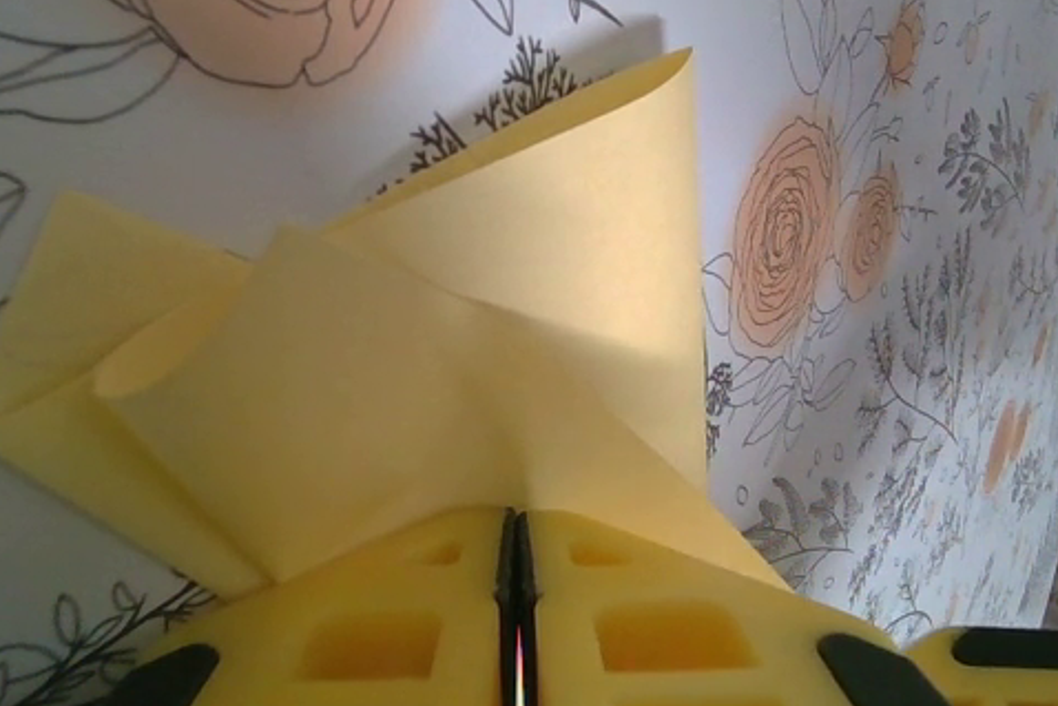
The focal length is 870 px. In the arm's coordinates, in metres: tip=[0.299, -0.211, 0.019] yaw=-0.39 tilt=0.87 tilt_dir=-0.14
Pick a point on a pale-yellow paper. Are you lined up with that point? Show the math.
Pale-yellow paper: pixel (481, 341)
Where the gripper would land if it went straight down: (481, 528)
Error right in the image ≈ -0.004 m
Error up in the image ≈ 0.025 m
Image right, in the arm's axes = (cos(yaw), sin(yaw)) = (cos(-0.39), sin(-0.39)) = (0.925, -0.380)
Image up, in the arm's axes = (-sin(yaw), cos(yaw)) = (0.380, 0.925)
Move = error right × image right + error up × image up = -0.004 × (0.925, -0.380) + 0.025 × (0.380, 0.925) = (0.006, 0.025) m
Goal = tip + move = (0.299, -0.211) + (0.006, 0.025) = (0.305, -0.186) m
Length of the move = √(0.006² + 0.025²) = 0.026 m
Lined up (within 0.02 m)? 0.026 ≥ 0.02, so no
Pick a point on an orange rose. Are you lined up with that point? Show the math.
Orange rose: pixel (791, 198)
Where the gripper would land if it went straight down: (481, 528)
Error right in the image ≈ 0.075 m
Error up in the image ≈ 0.025 m
Image right, in the arm's axes = (cos(yaw), sin(yaw)) = (cos(-0.39), sin(-0.39)) = (0.925, -0.380)
Image up, in the arm's axes = (-sin(yaw), cos(yaw)) = (0.380, 0.925)
Move = error right × image right + error up × image up = 0.075 × (0.925, -0.380) + 0.025 × (0.380, 0.925) = (0.079, -0.005) m
Goal = tip + move = (0.299, -0.211) + (0.079, -0.005) = (0.378, -0.216) m
Length of the move = √(0.079² + (-0.005)²) = 0.079 m
Lined up (within 0.02 m)? 0.079 ≥ 0.02, so no
